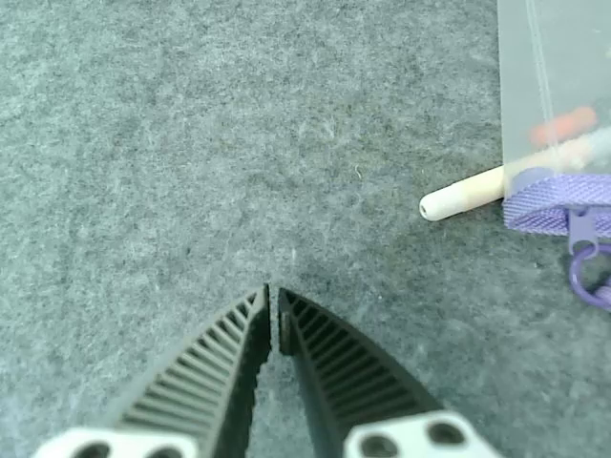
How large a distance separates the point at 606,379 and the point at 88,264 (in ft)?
0.637

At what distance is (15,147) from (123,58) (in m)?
0.059

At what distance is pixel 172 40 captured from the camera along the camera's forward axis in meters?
0.193

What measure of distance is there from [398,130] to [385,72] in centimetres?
2.8

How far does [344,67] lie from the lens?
188 mm

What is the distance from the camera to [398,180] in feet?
0.569

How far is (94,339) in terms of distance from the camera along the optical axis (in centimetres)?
15.9

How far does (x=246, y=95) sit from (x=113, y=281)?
0.093 m

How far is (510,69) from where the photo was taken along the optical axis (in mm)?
182

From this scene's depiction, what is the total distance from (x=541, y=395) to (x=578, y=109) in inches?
4.29

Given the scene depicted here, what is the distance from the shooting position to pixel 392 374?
3.65 inches

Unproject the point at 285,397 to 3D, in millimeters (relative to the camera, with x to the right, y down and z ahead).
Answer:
(-6, 60, 153)

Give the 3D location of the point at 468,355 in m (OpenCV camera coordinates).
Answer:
(0.060, 0.046, 0.156)

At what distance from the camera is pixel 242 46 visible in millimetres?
192

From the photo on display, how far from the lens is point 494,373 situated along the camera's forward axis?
0.505 ft

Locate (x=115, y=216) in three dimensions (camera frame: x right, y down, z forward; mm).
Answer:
(-74, -5, 172)

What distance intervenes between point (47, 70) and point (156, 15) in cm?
5.4

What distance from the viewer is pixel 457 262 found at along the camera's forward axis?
6.49 inches
